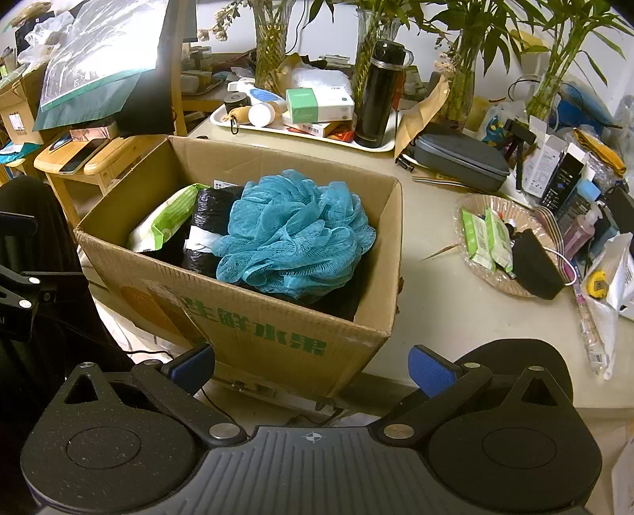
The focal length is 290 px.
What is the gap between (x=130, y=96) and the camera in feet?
1.80

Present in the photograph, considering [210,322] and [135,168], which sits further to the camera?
[135,168]

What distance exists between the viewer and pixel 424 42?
2.709ft

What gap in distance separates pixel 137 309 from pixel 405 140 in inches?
22.30

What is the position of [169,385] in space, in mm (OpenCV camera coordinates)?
(-40, 31, 72)

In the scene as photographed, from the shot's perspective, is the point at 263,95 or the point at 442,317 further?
the point at 263,95

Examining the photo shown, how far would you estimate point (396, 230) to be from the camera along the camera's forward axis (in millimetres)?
229

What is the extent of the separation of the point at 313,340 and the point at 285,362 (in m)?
0.06

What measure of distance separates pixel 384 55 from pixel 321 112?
182 millimetres

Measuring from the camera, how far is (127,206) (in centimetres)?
25.5

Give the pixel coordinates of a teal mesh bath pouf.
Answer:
(293, 234)

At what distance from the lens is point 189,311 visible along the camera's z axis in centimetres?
21.9

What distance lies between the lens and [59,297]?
0.13 meters

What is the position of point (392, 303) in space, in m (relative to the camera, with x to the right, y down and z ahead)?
(0.049, 0.018, 0.182)

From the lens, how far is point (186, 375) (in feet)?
0.31

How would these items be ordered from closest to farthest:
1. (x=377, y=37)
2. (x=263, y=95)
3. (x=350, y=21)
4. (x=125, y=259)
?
(x=125, y=259) → (x=377, y=37) → (x=263, y=95) → (x=350, y=21)

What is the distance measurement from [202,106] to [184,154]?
82.2cm

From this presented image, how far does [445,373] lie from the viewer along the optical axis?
0.10 m
